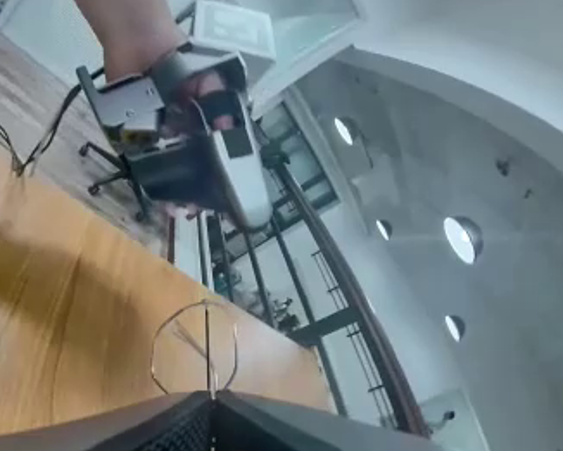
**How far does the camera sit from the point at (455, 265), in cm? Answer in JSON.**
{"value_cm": 572.4}

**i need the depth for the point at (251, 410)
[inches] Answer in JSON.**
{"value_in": 2.6}

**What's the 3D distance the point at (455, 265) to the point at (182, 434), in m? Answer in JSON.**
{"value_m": 6.982}

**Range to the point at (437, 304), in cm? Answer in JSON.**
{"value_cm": 593.4}

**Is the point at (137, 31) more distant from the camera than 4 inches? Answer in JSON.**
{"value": true}

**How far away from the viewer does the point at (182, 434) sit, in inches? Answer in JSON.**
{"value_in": 2.3}

